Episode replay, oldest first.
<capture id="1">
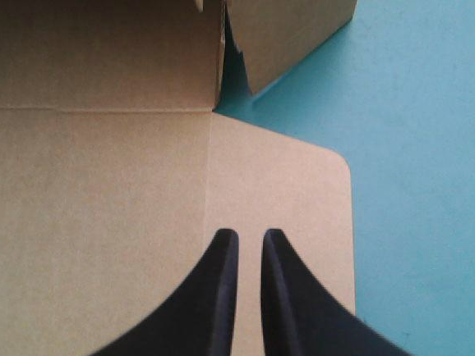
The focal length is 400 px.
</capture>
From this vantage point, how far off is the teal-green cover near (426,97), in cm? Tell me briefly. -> 27.9 cm from the camera.
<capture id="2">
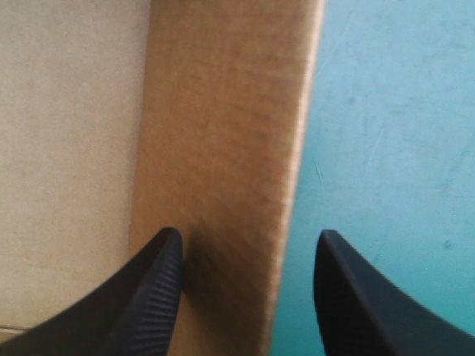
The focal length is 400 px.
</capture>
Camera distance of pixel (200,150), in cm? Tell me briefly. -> Somewhere near 12.4 cm.
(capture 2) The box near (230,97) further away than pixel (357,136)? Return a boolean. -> false
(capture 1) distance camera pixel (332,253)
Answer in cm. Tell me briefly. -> I'd estimate 26.6 cm.
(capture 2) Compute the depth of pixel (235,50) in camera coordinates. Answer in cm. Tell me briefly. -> It's about 10.4 cm away.
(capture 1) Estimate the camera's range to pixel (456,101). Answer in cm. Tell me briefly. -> 27.6 cm, roughly.
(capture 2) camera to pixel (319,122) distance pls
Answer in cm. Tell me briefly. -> Pixel (319,122) sits about 19.1 cm away.
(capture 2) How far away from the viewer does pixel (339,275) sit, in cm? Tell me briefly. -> I'd estimate 9.7 cm.
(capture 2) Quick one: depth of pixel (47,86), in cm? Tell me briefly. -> About 18.4 cm.
